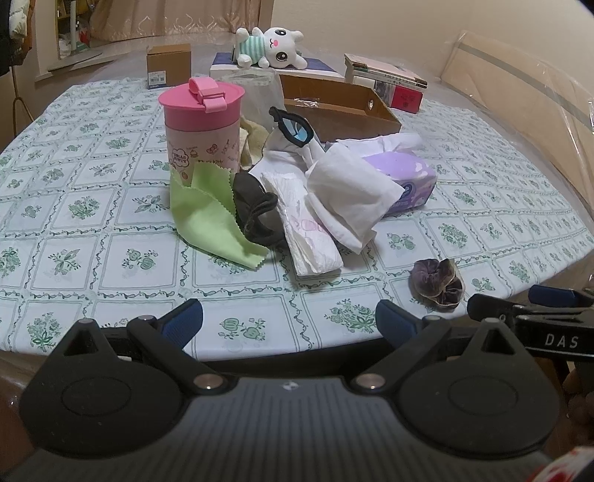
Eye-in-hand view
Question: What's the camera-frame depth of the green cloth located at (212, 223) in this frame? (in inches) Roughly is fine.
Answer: ~11 inches.

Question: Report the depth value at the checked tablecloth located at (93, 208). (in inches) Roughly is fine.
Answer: ~11 inches.

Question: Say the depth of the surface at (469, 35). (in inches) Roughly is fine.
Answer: ~46 inches.

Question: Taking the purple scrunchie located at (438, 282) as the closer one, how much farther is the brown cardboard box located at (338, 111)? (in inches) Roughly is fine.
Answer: ~7 inches.

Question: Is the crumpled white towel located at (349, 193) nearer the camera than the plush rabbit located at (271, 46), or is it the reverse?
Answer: The crumpled white towel.

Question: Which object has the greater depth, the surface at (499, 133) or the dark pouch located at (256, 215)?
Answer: The surface at (499, 133).

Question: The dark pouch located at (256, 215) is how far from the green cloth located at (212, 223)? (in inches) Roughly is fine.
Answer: ~2 inches.

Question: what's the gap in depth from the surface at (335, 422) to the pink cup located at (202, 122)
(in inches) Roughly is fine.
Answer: ~8 inches.

